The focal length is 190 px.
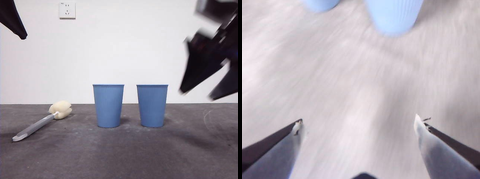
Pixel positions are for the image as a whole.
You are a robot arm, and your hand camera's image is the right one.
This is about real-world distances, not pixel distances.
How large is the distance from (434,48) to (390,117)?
0.099 m

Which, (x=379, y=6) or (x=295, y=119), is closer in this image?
(x=379, y=6)

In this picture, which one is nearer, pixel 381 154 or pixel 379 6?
pixel 379 6

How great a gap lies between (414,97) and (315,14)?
7.25 inches

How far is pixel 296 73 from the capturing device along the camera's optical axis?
256 millimetres

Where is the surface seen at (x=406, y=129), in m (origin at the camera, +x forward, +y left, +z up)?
(0.211, -0.050, -0.044)

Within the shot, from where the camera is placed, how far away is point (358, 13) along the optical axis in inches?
10.53

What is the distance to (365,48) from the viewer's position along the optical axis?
24.9cm

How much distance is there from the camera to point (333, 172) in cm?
21.2

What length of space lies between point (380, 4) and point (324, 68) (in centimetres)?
11.3

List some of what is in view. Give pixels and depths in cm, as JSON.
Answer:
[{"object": "cup", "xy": [394, 7], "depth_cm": 17.6}]

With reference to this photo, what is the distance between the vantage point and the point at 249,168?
75mm

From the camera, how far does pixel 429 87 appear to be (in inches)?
8.67

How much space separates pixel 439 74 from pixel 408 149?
0.093m

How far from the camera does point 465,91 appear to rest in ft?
0.696

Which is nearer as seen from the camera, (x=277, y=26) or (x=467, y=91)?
(x=467, y=91)

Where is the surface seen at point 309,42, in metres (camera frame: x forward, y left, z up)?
(0.266, 0.071, 0.065)

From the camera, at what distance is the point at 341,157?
0.705ft
